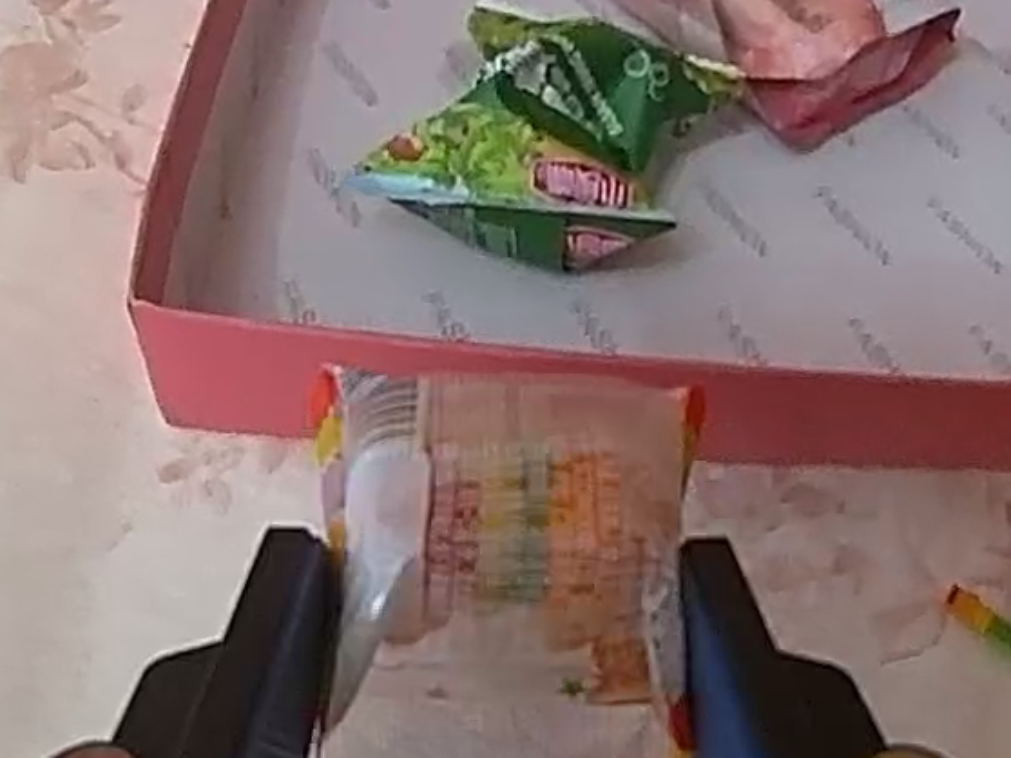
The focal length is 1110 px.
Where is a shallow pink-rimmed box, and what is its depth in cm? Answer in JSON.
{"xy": [879, 294], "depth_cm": 20.8}
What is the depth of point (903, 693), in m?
0.156
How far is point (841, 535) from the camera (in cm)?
17.4
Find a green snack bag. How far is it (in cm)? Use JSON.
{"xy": [477, 164], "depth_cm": 18.9}
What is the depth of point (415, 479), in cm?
11.1
